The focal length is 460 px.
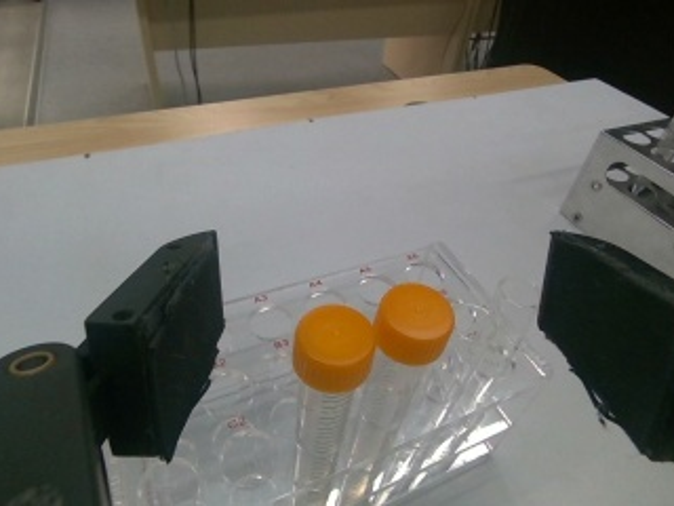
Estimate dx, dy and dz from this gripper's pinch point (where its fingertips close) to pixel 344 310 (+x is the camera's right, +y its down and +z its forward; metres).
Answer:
(-0.008, 0.009, 0.007)

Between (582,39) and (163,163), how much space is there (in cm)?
122.2

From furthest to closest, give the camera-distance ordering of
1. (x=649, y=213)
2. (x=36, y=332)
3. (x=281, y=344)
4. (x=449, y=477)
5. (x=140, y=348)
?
1. (x=649, y=213)
2. (x=36, y=332)
3. (x=449, y=477)
4. (x=281, y=344)
5. (x=140, y=348)

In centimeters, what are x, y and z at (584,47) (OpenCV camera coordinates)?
(64.1, -53.3, 117.8)

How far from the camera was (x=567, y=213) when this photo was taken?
35.9cm

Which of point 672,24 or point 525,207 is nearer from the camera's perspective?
point 525,207

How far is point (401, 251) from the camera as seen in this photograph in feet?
1.04

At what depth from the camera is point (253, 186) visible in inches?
14.04

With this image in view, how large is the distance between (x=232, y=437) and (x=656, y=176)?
0.975 feet

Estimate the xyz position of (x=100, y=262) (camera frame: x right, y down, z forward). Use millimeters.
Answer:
(-150, 6, 285)

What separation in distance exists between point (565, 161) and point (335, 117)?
8.69 inches

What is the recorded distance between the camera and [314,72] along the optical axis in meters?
2.18

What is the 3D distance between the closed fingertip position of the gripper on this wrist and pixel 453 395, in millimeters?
75

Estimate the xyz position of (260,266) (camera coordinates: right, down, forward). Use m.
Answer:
(-0.050, 0.009, 0.295)

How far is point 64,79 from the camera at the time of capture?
1.96 meters

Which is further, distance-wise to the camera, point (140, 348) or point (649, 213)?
point (649, 213)

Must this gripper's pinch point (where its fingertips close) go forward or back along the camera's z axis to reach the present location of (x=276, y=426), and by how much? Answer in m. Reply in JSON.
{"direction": "forward", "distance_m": 0.038}

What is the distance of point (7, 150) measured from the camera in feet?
1.30

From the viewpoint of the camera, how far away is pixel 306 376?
11.3cm

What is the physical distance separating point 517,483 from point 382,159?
0.27 meters

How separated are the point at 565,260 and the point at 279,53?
246.5 centimetres

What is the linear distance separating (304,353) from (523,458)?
16.3 cm

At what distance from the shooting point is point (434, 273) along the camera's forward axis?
0.21 metres

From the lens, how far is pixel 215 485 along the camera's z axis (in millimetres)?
136

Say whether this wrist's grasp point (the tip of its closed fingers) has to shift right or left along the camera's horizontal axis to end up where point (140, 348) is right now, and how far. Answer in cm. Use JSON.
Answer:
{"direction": "left", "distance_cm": 3.7}

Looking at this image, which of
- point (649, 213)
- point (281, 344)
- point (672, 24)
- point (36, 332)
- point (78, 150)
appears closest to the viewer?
point (281, 344)

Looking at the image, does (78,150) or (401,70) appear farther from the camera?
(401,70)
